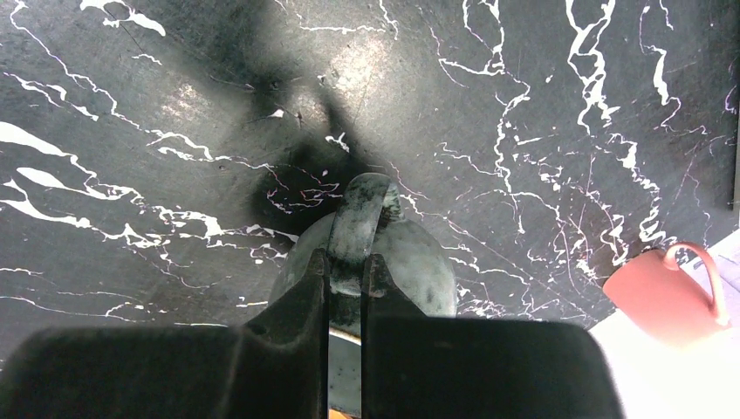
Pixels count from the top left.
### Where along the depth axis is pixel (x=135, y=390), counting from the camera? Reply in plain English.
It's about 30 mm away.

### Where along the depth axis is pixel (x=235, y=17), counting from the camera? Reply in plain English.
It's about 140 mm away.

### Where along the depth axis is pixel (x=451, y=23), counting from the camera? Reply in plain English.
It's about 171 mm away.

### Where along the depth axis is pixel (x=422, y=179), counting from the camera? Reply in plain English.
It's about 231 mm away.

